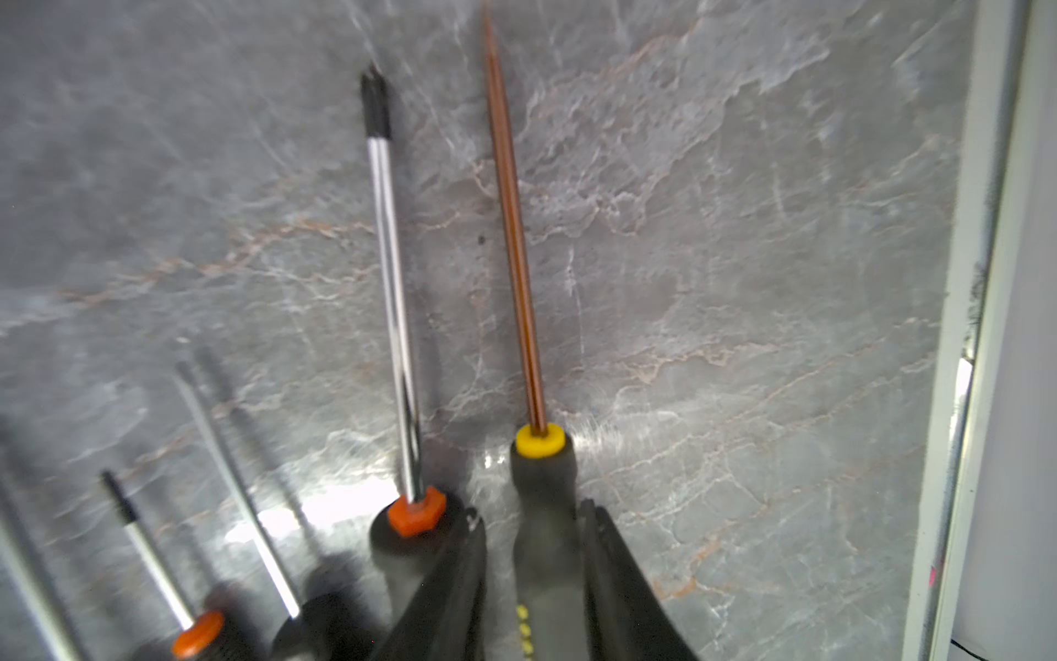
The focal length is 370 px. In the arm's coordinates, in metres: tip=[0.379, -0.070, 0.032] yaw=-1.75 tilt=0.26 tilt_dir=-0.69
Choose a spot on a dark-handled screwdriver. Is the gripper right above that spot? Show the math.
Dark-handled screwdriver: at (413, 524)
Spot straight below the gripper: (528, 512)
Gap right in the picture: about -0.031 m
Gap up in the picture: about 0.003 m
Picture right, in the arm's axes = (cos(yaw), sin(yaw)) = (cos(-1.75), sin(-1.75)) = (-0.178, -0.984)
Picture up, in the arm's axes = (-sin(yaw), cos(yaw)) = (0.984, -0.178)
Move = gap right * picture right + gap up * picture up = -0.031 * (-0.178, -0.984) + 0.003 * (0.984, -0.178) = (0.008, 0.030) m
Target = tip + move = (0.379, -0.070) + (0.008, 0.030) = (0.387, -0.040) m
Length of the move = sqrt(0.008^2 + 0.030^2) = 0.031 m
Lined up (within 0.02 m)? 0.031 >= 0.02, so no
